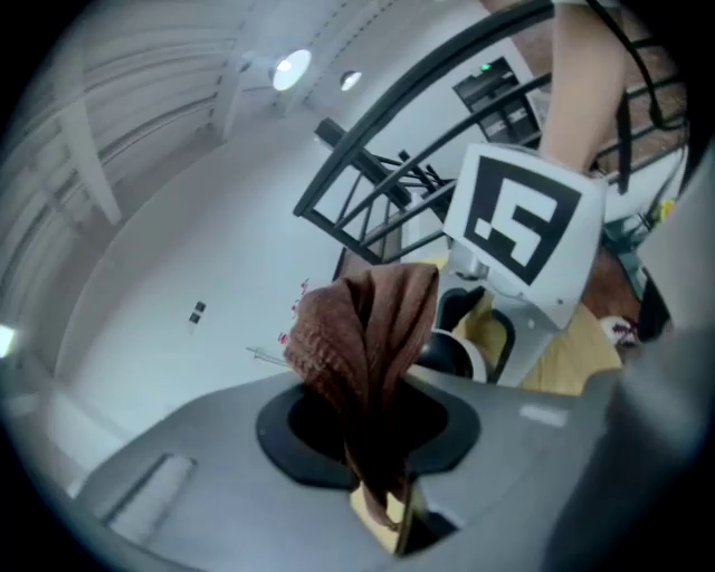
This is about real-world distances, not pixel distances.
Tell me the distance between pixel (382, 305) and pixel (340, 182). roughly 2.81 metres
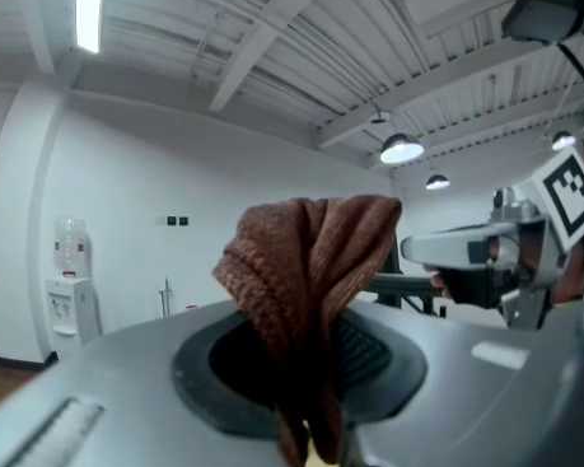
Tell me the distance between pixel (257, 144) and pixel (321, 28). roughly 1.36 metres
